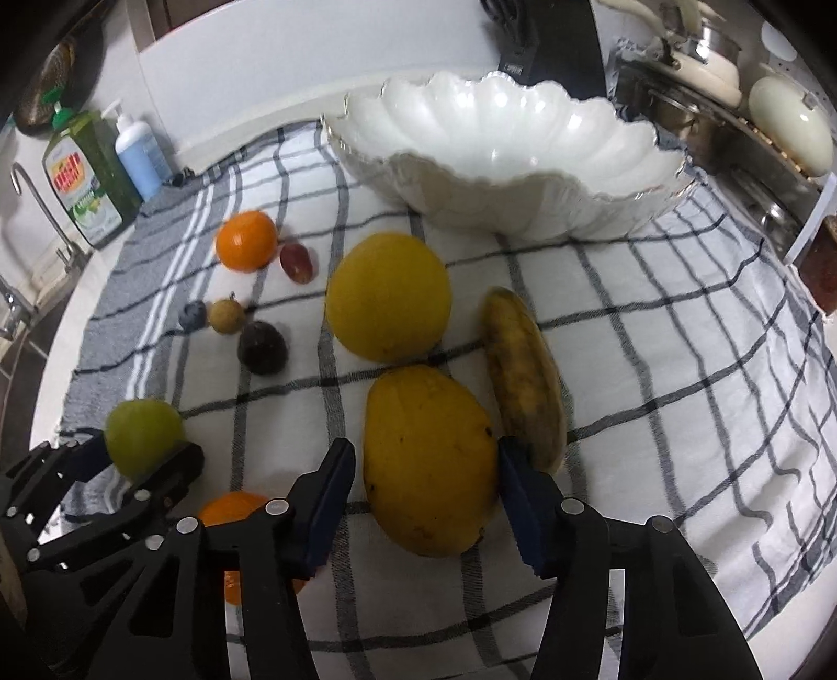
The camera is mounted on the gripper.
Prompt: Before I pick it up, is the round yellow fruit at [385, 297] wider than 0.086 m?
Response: nope

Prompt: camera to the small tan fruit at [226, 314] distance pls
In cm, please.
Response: 16.0 cm

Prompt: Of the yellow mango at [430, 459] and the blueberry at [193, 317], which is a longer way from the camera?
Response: the blueberry

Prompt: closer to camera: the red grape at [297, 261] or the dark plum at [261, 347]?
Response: the dark plum

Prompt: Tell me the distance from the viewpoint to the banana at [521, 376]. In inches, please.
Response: 4.6 in

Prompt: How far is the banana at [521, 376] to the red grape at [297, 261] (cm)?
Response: 14.5 cm

